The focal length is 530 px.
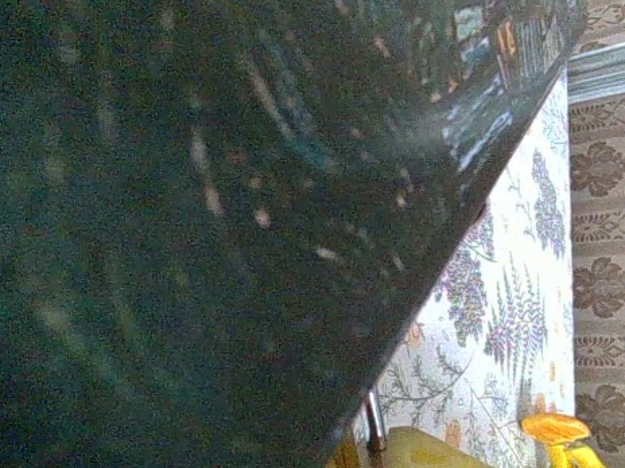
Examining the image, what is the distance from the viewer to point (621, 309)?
0.538 metres

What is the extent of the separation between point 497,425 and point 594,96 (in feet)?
1.575

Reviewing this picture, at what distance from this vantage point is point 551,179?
18.84 inches

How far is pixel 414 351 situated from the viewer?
0.739 ft

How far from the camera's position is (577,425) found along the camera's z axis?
323 mm

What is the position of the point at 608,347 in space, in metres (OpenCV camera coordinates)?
(0.320, 0.123, 0.534)

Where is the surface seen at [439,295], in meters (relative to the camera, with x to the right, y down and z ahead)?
(0.063, 0.030, 0.254)

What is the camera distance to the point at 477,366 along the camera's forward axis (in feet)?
0.939

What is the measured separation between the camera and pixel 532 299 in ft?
1.287

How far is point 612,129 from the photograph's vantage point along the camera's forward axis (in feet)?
1.967

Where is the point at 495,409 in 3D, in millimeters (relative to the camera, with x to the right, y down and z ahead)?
(110, 106, 303)

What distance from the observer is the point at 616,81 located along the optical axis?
0.595 m

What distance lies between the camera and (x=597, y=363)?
536 millimetres

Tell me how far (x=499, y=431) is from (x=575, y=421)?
0.061m

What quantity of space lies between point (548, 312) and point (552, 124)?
19.3 centimetres

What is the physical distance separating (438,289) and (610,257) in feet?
1.348

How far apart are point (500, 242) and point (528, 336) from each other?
8.7cm

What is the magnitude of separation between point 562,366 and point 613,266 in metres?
0.168
